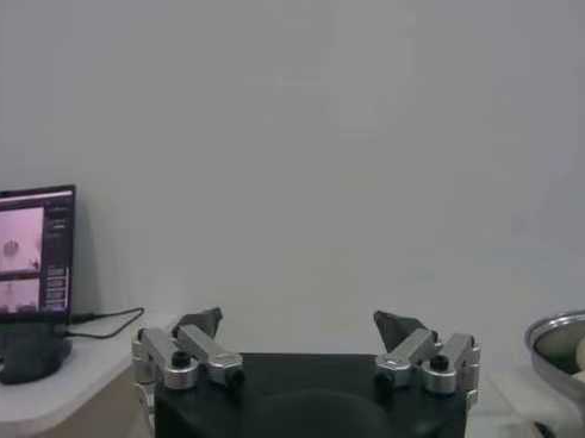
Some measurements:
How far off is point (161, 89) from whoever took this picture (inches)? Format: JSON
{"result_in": 27.8}

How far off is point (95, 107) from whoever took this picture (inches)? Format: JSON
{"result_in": 28.5}

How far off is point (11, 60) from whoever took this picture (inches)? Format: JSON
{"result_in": 29.3}

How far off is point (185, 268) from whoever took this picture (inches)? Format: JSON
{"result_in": 27.9}

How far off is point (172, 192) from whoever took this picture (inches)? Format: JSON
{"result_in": 27.9}

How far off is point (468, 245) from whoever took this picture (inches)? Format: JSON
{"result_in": 25.4}

